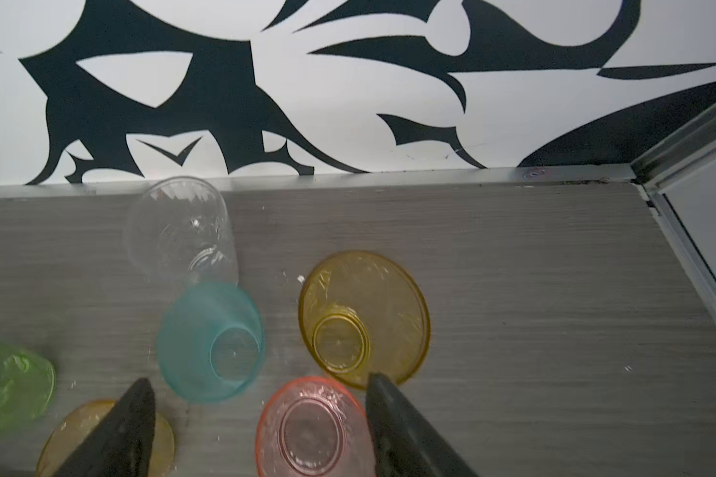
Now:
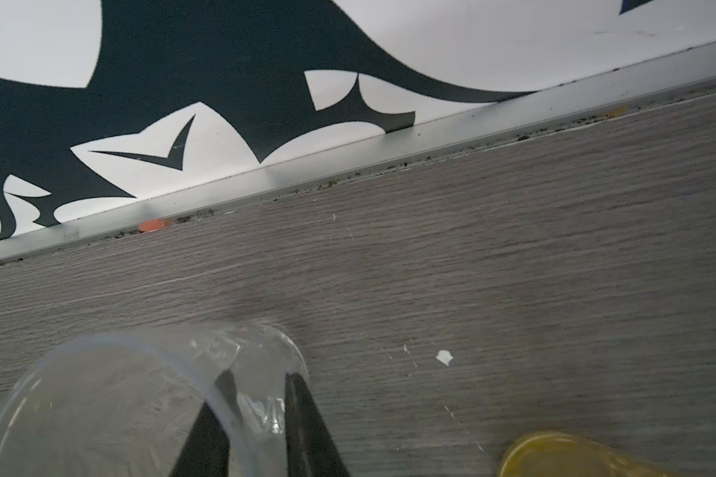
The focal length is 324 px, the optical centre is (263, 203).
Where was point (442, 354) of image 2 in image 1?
[299, 277]
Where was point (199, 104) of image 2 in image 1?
[207, 131]
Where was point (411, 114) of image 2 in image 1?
[312, 168]
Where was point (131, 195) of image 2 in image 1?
[142, 175]
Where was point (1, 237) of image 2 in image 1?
[31, 182]
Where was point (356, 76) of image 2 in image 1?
[286, 140]
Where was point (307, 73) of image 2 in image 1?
[263, 131]
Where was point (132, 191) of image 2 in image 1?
[144, 172]
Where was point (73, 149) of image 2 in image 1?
[127, 135]
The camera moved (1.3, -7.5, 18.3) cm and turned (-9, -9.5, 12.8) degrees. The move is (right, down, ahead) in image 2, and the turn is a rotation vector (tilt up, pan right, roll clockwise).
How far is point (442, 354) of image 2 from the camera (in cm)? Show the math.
Match in image 1: (299, 277)
Lens distortion: small, but non-square pixels can throw off triangulation
Depth ≈ 18.0 cm
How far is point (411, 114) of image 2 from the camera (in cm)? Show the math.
Match in image 1: (312, 168)
Lens distortion: small
With the camera's turn undone = (312, 168) rotated by (9, 9.5, -12.8) degrees = (355, 96)
Shift in x = 355 − 411 = -56 px
Pixels from centre = 355 − 263 = 92 px
Depth = (focal length × move right − pixels from centre × move ahead) / shift = (324 × 1.3 − 92 × 18.3) / (-56) = (421.2 − 1683.6) / (-56) = -1262.4 / (-56) = 22.5 cm
